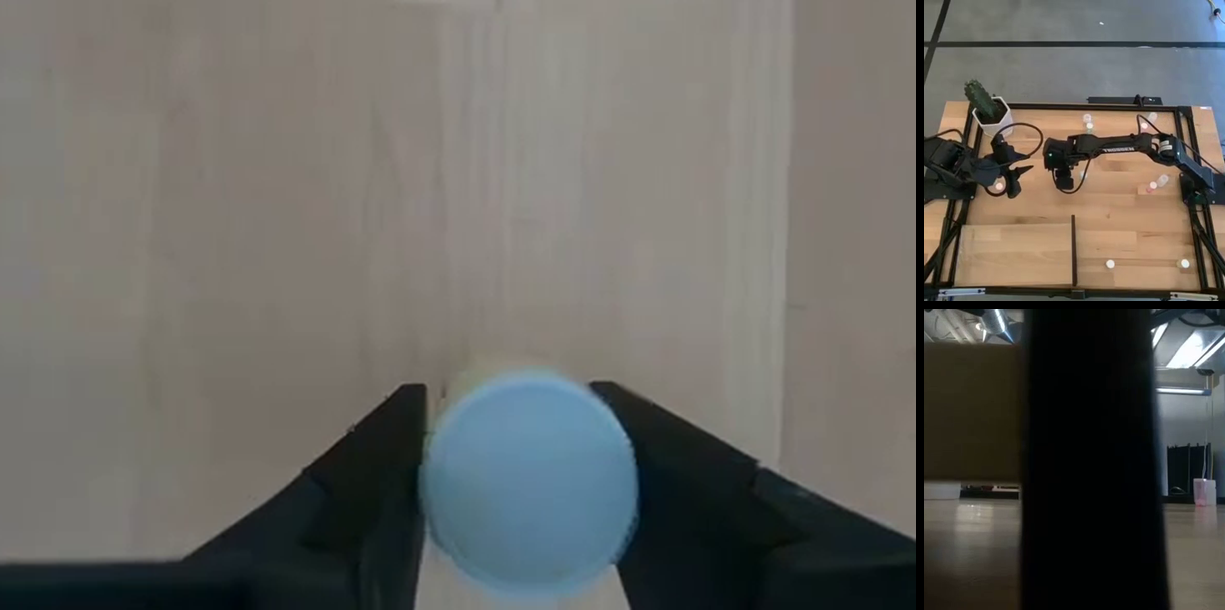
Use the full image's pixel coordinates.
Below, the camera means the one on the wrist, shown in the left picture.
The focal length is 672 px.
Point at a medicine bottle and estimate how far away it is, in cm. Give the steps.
Pixel: (529, 482)
Edge pixels: (419, 482), (637, 482)
Span in the image = 637 - 419 = 218 px
Real span ~ 2.6 cm
Distance from the camera = focal length * real span / span in the image = 672 * 2.6 / 218 = 8.0 cm
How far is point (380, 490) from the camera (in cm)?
7.0
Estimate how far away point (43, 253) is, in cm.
14.7
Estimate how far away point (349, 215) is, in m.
0.149
